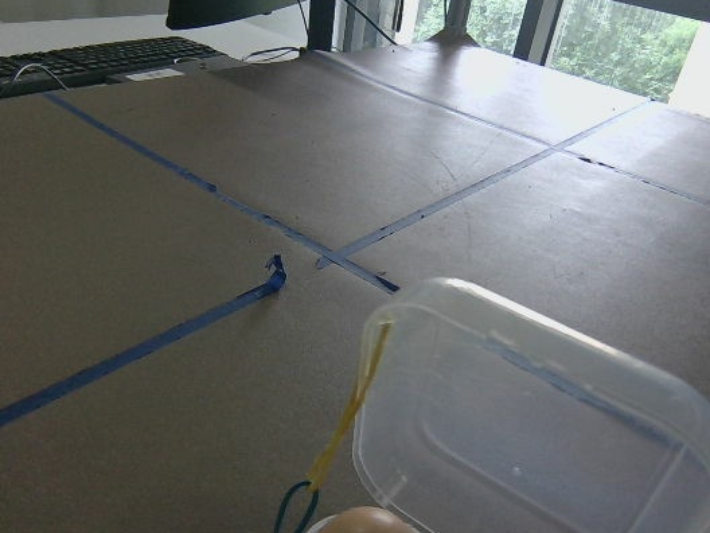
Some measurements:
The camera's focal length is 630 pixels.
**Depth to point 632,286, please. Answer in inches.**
19.0 inches

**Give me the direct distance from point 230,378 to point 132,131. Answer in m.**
0.365 metres

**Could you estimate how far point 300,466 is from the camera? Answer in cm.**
28.9 centimetres

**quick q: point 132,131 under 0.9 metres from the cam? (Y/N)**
Y

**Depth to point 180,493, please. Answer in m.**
0.269 metres

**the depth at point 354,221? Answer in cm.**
51.1 centimetres

